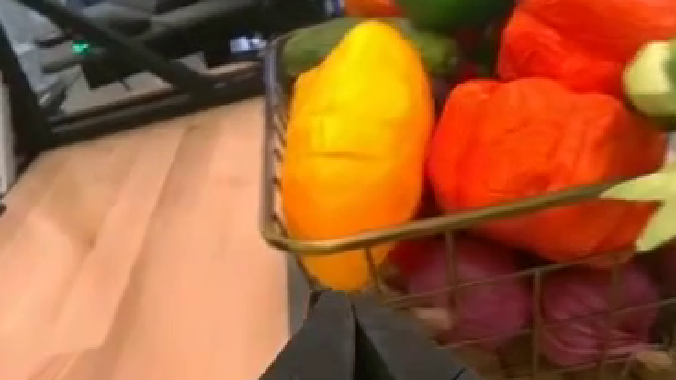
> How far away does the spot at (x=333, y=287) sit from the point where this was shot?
About 0.204 meters from the camera.
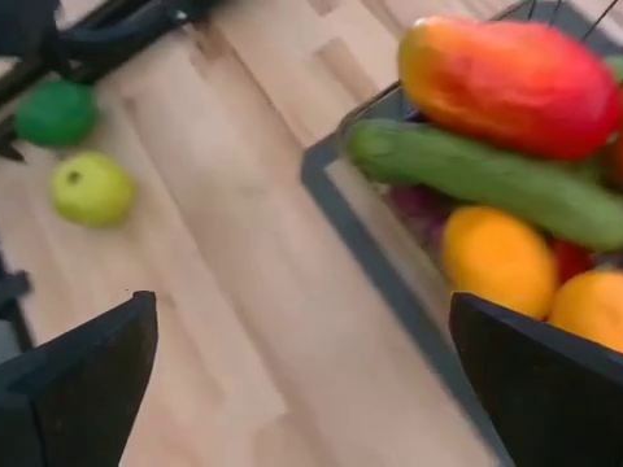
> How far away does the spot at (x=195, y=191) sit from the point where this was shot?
About 0.418 meters from the camera.
